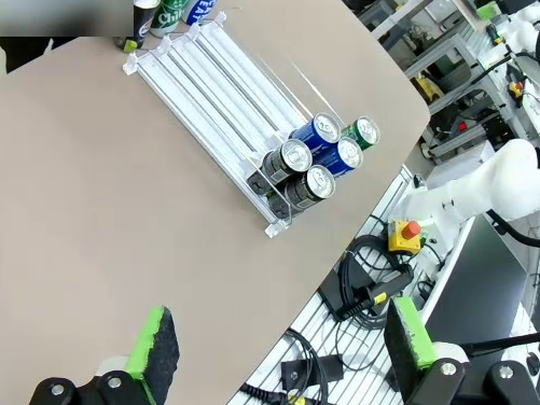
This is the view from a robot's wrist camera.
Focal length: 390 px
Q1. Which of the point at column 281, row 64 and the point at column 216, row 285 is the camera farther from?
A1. point at column 281, row 64

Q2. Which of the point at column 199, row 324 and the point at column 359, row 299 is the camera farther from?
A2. point at column 359, row 299

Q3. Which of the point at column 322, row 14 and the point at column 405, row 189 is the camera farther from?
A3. point at column 405, row 189

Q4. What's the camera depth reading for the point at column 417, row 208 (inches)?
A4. 40.4

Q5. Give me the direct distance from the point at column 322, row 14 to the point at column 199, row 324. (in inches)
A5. 32.1

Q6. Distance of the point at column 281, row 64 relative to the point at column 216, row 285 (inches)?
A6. 19.0

